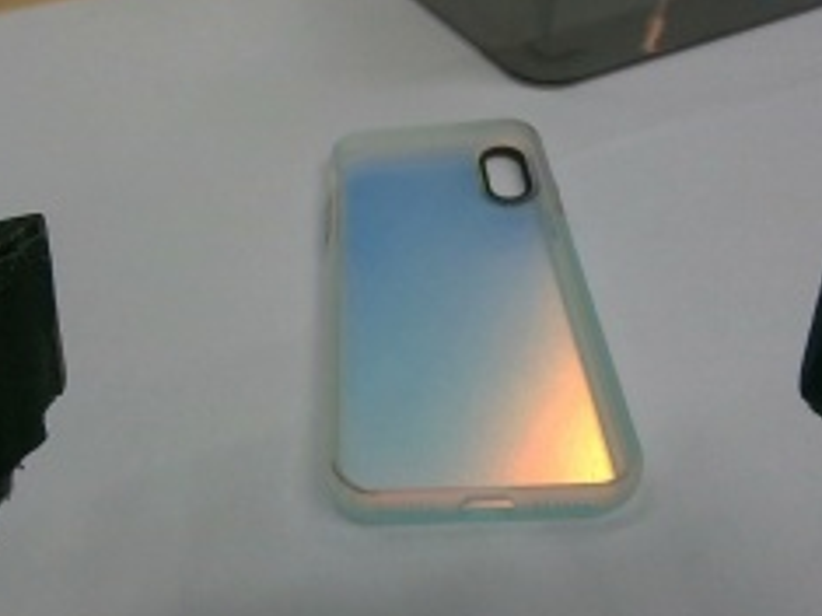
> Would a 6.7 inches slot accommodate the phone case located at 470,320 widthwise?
yes
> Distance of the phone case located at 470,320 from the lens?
around 22.1 centimeters
